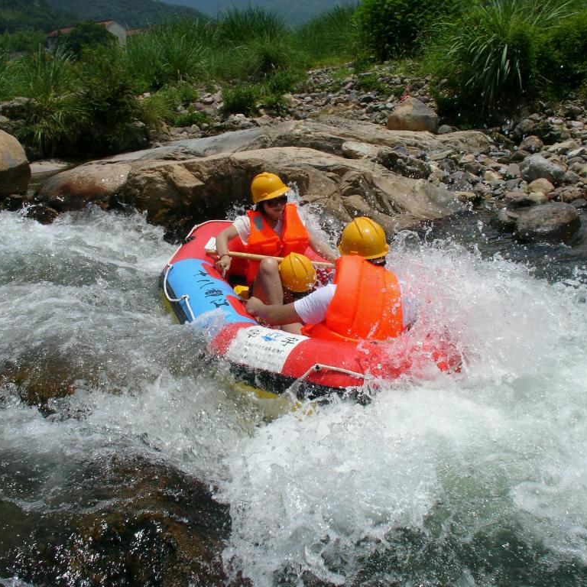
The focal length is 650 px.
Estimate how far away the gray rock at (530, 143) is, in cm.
922.7
